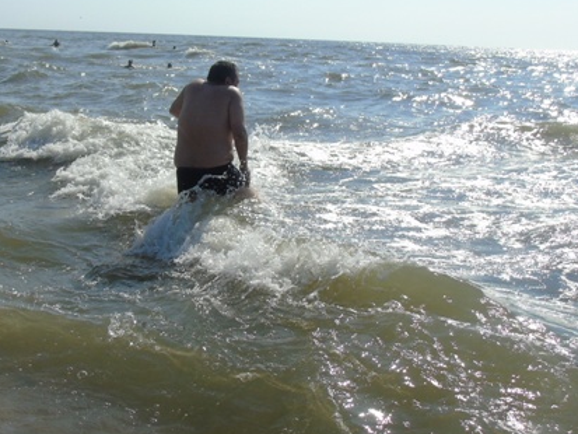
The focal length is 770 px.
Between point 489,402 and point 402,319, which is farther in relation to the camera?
point 402,319

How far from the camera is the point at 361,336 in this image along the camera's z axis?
4.77 m

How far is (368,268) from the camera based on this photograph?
5767mm

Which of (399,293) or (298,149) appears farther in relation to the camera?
(298,149)

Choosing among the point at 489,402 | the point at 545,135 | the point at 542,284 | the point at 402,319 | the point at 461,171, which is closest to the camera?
the point at 489,402

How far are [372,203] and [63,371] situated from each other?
551 centimetres

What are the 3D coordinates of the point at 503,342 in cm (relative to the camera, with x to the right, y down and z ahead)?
(124, 73, 480)

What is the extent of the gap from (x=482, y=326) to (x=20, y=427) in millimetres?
2863

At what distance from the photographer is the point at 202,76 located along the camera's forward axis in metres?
31.6

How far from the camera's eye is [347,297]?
214 inches

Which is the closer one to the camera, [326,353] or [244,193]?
[326,353]

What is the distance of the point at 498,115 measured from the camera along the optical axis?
20.0 meters

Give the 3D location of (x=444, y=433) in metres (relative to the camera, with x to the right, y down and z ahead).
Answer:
(0.71, 0.99, 3.75)

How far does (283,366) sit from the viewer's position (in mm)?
4322

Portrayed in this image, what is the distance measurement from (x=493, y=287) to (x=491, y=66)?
51288 millimetres

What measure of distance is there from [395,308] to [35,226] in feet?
12.7

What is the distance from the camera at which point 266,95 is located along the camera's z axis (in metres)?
21.9

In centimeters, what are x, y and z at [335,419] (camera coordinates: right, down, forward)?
(21, 96, 378)

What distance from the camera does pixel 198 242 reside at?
21.5 ft

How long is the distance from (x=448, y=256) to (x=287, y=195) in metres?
2.81

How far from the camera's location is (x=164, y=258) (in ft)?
21.3

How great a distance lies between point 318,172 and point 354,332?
6.32 m

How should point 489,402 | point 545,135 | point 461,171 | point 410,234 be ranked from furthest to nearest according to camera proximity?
point 545,135 > point 461,171 > point 410,234 > point 489,402
